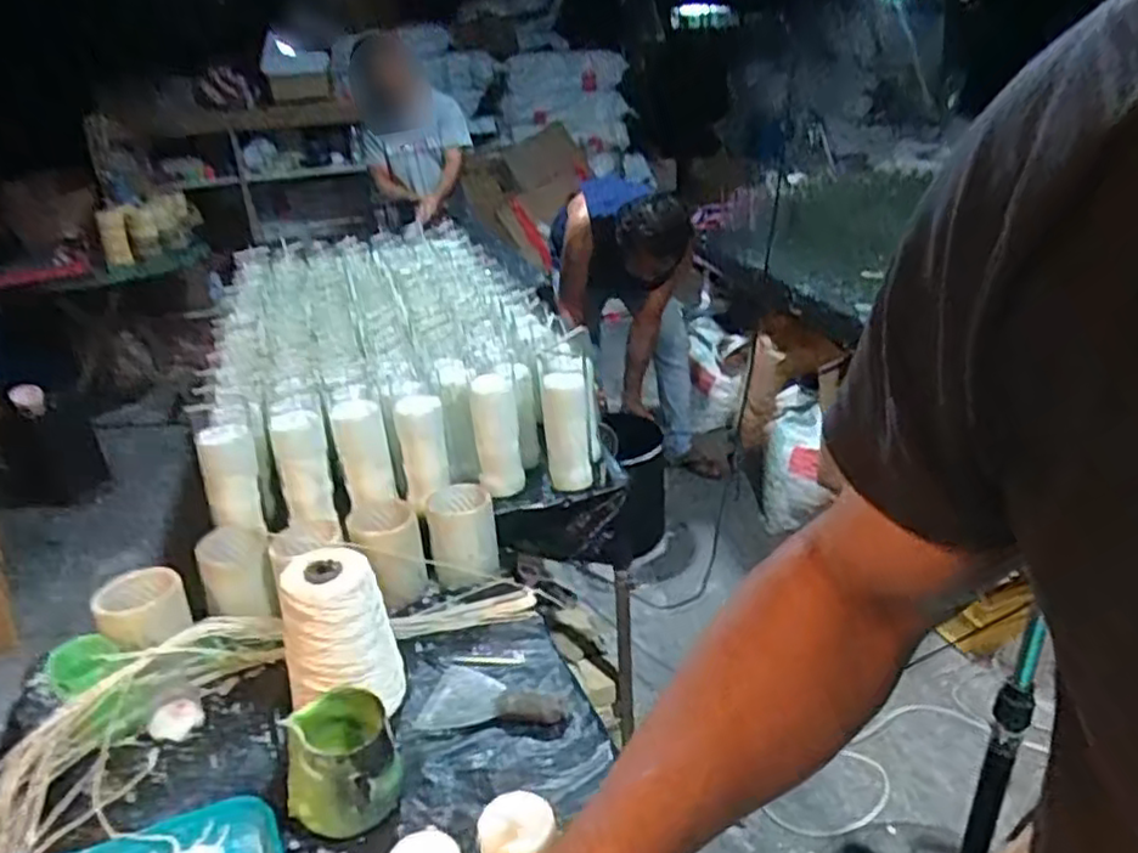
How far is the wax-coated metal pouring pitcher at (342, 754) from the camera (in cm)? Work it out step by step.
Edge pixels: (342, 687), (342, 840)
True size: about 14.1 cm
Size in pixels = 840 - 687 = 153 px
Focal length: about 800 px
Depth = focal length * true size / size in pixels = 800 * 14.1 / 153 = 73.7 cm
